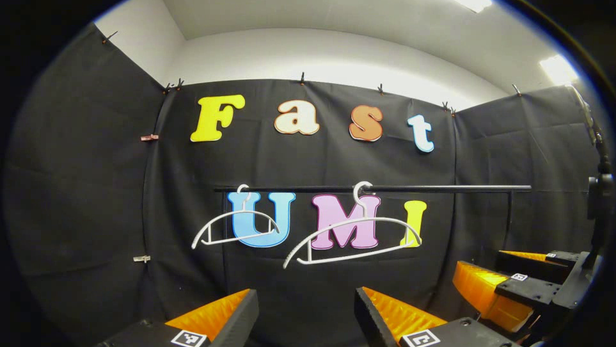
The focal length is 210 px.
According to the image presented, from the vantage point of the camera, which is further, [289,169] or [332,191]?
[289,169]

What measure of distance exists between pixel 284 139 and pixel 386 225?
74.8 centimetres

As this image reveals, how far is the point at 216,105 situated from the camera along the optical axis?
3.354ft

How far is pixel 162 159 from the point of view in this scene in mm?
909

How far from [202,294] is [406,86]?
214.4 cm

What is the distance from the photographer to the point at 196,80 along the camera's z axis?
1.144 metres

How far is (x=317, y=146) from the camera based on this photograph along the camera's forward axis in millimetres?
1069

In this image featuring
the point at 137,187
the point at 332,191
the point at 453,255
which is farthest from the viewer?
the point at 453,255

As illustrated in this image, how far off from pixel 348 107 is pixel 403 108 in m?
0.389

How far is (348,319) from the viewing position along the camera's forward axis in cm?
85.8

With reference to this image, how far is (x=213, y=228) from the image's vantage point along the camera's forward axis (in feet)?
2.985

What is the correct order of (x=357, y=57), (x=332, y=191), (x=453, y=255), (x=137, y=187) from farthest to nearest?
(x=357, y=57) > (x=453, y=255) > (x=137, y=187) > (x=332, y=191)

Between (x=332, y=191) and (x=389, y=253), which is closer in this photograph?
(x=332, y=191)

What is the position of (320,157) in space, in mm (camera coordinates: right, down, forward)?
(66, -94, 1060)

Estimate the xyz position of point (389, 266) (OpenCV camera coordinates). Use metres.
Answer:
(0.457, 0.572, 0.958)

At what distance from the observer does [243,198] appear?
37.50 inches

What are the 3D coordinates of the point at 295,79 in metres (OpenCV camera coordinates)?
(-0.077, -0.668, 1.155)

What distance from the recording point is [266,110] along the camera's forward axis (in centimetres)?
106.9

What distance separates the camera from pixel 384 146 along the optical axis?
1119 mm

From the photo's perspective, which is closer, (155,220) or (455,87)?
(155,220)

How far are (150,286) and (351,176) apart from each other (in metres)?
1.311

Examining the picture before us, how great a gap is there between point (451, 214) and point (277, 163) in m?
1.145

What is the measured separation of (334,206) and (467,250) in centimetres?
92.8
